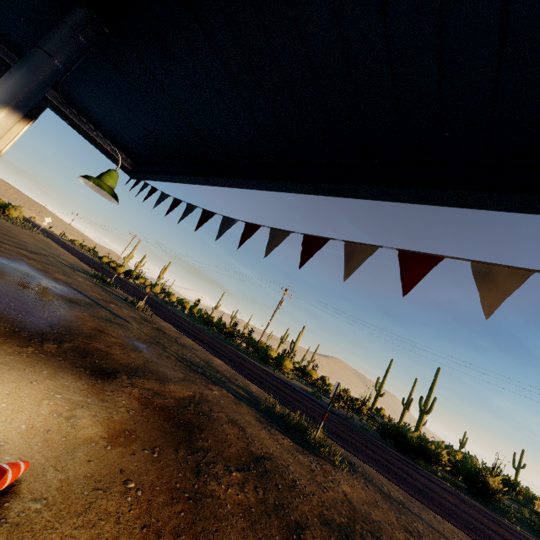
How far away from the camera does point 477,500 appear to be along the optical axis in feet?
46.3

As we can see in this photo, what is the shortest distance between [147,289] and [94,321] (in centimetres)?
3474

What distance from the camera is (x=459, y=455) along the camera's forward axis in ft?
80.8

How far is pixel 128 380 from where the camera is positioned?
5320 millimetres

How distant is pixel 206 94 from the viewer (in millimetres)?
3328

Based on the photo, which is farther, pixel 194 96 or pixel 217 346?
pixel 217 346

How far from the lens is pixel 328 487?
5.41 m

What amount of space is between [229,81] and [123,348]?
22.8 ft

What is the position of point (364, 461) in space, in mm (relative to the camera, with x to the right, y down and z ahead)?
(2954, 6000, 8477)

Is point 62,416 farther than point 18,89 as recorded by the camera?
Yes

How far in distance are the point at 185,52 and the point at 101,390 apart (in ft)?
16.2

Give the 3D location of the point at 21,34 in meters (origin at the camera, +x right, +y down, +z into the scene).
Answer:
(-3.88, -3.68, 4.21)

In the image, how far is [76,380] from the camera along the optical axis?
434 cm

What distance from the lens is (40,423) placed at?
3.10 metres

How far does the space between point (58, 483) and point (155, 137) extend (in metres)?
5.09

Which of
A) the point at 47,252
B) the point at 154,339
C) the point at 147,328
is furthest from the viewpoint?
the point at 47,252

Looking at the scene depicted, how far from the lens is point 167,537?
256 centimetres

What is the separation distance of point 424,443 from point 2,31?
924 inches

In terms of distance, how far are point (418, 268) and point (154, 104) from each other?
14.1 feet

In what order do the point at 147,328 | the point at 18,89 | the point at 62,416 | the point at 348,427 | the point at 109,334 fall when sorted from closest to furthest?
the point at 18,89, the point at 62,416, the point at 109,334, the point at 147,328, the point at 348,427

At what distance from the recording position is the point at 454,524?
22.9 feet

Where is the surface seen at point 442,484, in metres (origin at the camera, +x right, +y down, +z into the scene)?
(8.04, 10.00, 12.58)

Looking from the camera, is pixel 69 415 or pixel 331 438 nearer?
pixel 69 415
